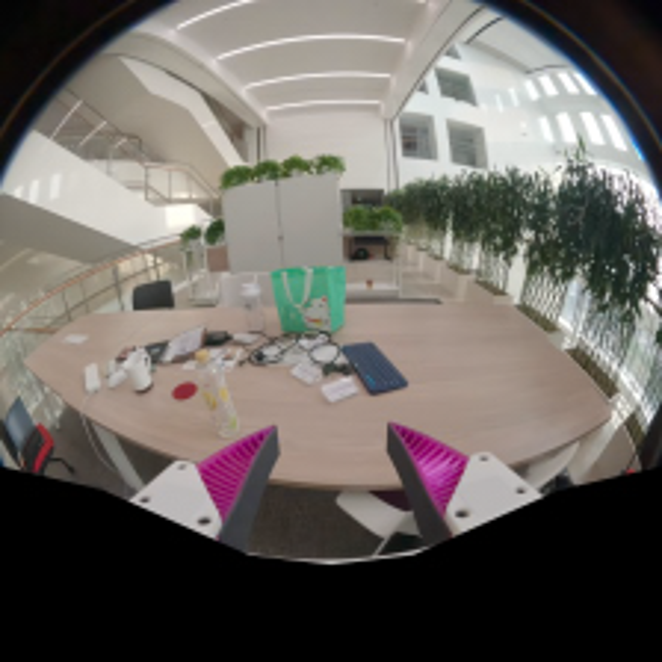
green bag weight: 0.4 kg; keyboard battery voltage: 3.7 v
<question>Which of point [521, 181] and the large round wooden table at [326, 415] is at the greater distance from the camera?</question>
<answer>point [521, 181]</answer>
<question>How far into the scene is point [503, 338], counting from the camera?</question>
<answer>0.90 m</answer>
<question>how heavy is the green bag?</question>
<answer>0.4 kg</answer>
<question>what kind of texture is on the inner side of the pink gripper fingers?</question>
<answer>ridges or ribs</answer>
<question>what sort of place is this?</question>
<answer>it's a bright, modern indoor space with a high ceiling and lots of plants.</answer>
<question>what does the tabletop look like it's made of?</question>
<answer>it looks like light wood or a wood-effect laminate.</answer>
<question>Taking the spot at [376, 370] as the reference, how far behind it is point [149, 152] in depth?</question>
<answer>2.79 m</answer>
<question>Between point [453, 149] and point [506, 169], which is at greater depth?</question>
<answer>point [453, 149]</answer>
